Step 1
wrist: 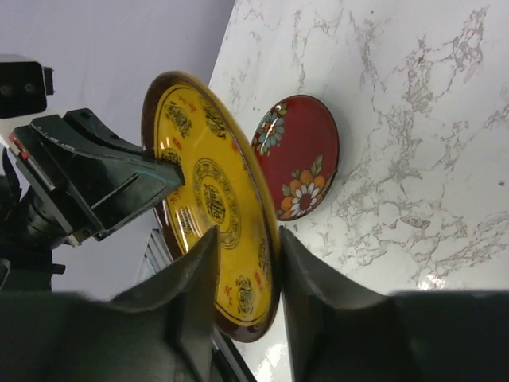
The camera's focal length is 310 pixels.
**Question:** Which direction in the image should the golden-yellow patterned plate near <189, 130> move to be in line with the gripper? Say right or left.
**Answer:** Right.

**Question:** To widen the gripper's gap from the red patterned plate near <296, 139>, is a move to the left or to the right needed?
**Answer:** Left.

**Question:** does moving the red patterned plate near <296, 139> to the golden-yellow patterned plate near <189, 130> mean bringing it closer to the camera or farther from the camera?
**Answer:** Closer.

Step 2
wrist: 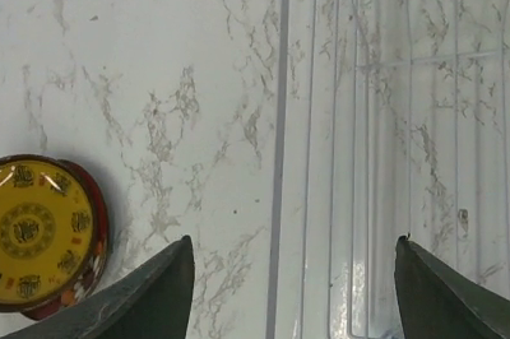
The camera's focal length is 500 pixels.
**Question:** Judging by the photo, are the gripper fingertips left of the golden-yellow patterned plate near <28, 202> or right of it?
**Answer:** Right.

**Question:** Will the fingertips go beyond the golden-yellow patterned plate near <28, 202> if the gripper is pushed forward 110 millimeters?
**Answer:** No.

